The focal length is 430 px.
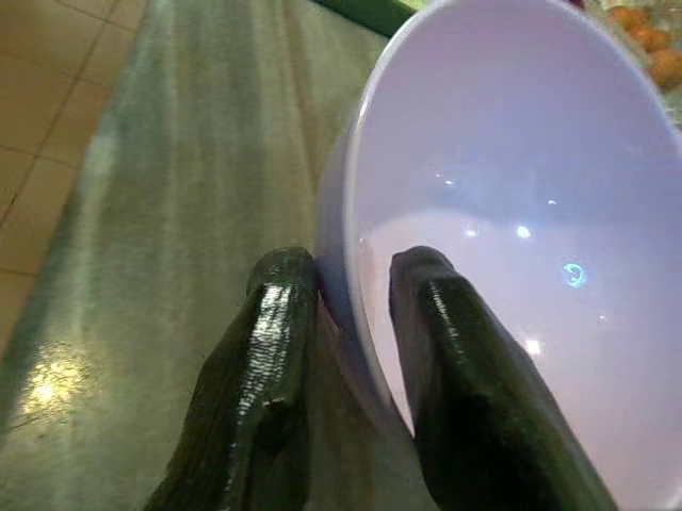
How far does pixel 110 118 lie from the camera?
0.150 meters

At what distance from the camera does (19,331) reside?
104mm

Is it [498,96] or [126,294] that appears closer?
[126,294]

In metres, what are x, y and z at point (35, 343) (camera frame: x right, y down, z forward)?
(-0.074, 0.023, 0.104)

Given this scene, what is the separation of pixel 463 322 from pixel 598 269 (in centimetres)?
12.8

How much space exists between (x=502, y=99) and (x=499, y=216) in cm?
4.6

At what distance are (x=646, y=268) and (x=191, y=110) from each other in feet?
0.599

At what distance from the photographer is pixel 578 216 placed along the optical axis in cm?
16.7

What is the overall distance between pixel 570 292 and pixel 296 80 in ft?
0.503

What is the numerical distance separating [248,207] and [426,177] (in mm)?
65

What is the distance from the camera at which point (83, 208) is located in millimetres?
127

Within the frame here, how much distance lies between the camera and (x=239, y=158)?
0.537 ft

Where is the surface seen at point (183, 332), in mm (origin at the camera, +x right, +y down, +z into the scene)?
(-43, 23, 120)

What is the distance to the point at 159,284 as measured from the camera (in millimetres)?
124

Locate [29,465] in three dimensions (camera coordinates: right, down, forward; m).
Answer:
(-0.066, 0.046, 0.091)

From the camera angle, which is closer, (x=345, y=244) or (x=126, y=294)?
(x=345, y=244)

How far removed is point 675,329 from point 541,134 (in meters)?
0.085

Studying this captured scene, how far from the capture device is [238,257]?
140 millimetres

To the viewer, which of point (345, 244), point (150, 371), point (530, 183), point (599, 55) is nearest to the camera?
point (345, 244)

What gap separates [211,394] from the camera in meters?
0.061

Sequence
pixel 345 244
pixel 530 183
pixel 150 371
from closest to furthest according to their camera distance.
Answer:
pixel 345 244
pixel 150 371
pixel 530 183

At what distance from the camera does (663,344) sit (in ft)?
0.505

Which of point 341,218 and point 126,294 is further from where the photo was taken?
point 126,294
